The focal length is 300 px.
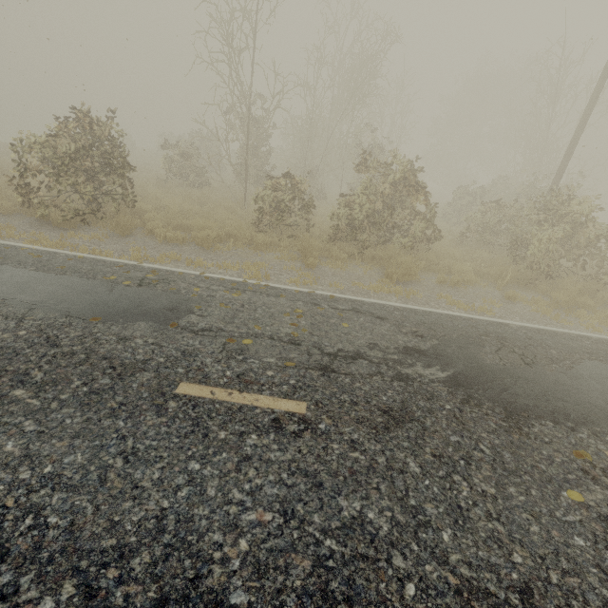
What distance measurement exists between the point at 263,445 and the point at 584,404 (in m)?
4.53

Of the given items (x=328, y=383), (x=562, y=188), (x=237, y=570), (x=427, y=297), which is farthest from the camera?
(x=562, y=188)

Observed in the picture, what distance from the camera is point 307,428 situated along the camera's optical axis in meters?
3.24

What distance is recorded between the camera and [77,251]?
7.35m

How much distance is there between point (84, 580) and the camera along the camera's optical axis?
6.44 feet

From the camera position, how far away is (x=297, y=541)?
7.58ft

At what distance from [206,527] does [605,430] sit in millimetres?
4796

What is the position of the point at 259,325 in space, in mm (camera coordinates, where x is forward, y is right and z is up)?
(5020, -729, -353)

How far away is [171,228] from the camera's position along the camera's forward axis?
961cm

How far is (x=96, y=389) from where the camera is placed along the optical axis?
3.34 metres

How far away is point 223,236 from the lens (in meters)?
10.3

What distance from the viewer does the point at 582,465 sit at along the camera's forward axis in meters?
3.30

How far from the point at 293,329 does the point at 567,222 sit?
10.6 meters

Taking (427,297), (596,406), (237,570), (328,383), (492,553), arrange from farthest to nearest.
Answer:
(427,297) → (596,406) → (328,383) → (492,553) → (237,570)

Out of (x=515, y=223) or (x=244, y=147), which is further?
(x=244, y=147)

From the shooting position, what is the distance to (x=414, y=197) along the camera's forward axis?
9.48 meters

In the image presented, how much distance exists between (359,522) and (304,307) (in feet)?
12.6

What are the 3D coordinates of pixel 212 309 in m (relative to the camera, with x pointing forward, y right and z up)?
(5.31, -1.60, -0.09)

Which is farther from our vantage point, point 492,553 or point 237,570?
point 492,553

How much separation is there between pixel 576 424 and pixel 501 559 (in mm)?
2475

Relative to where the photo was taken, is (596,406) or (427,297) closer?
(596,406)

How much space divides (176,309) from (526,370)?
5.83 m
